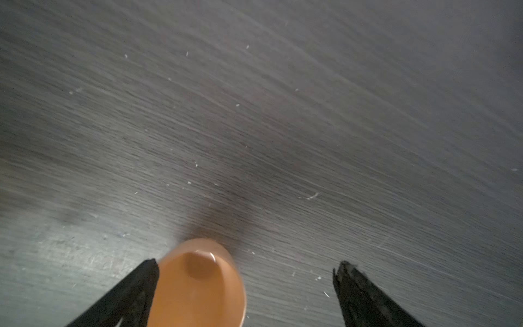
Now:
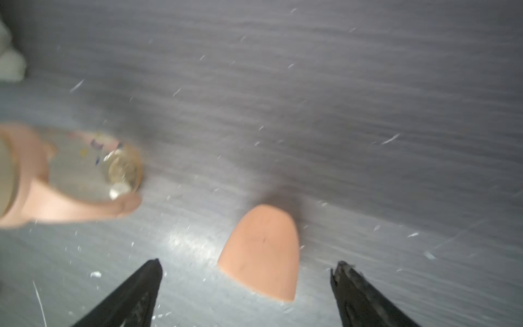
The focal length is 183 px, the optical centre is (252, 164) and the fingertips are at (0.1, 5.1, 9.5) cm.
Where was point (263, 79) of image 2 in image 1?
[205, 112]
